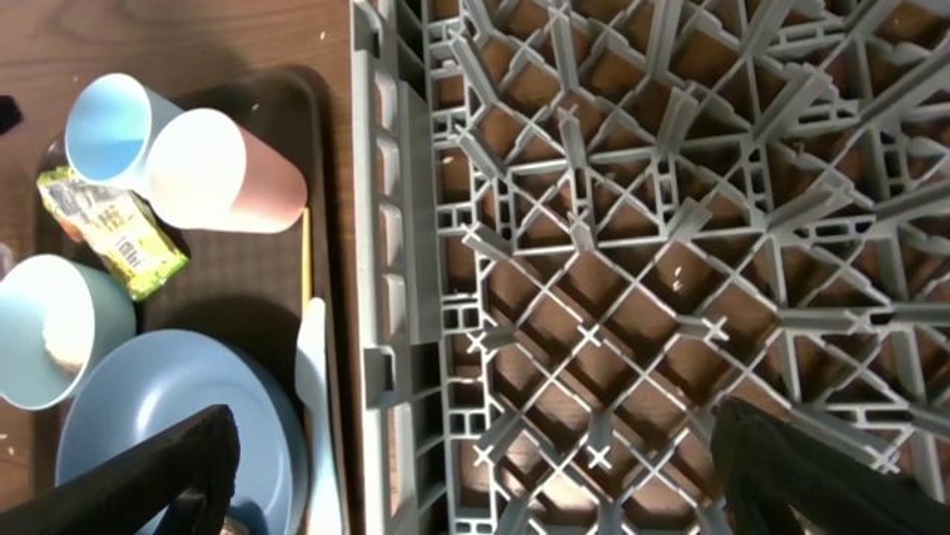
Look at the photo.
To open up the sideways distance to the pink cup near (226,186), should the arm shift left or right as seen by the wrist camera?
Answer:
Right.
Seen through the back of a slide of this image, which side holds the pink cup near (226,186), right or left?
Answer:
Right.
